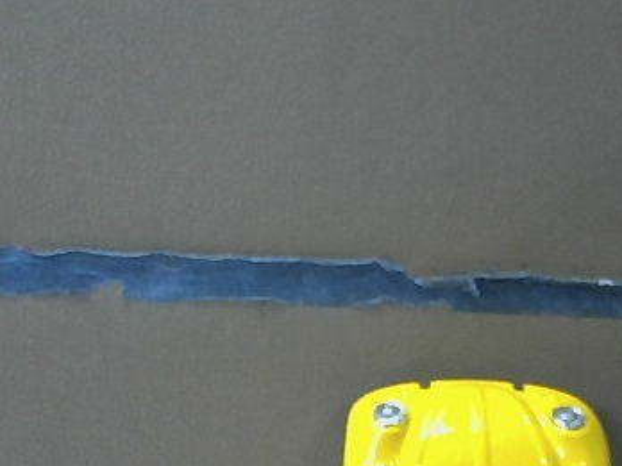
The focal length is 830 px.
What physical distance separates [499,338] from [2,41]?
0.112 metres

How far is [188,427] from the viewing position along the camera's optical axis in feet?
0.541

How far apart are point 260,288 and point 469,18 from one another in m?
0.066

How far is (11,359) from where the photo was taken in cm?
16.8

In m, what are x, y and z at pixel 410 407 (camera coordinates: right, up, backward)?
(0.018, -0.031, -0.146)

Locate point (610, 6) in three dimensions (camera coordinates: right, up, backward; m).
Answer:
(0.058, 0.044, -0.160)

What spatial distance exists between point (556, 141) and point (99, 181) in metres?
0.089

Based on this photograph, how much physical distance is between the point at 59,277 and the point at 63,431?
3.0 cm

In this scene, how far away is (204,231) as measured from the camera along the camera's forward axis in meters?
0.165

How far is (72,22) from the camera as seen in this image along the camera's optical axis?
0.550 ft

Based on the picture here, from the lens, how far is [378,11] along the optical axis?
163mm

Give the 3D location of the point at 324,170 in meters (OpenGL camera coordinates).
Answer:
(0.003, 0.012, -0.164)

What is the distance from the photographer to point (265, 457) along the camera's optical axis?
16.4cm

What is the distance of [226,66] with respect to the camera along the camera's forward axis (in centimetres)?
16.5

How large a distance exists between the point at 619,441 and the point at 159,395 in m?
0.092

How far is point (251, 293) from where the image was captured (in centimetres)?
16.4

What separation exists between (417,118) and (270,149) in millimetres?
29

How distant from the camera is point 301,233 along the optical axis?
164 mm
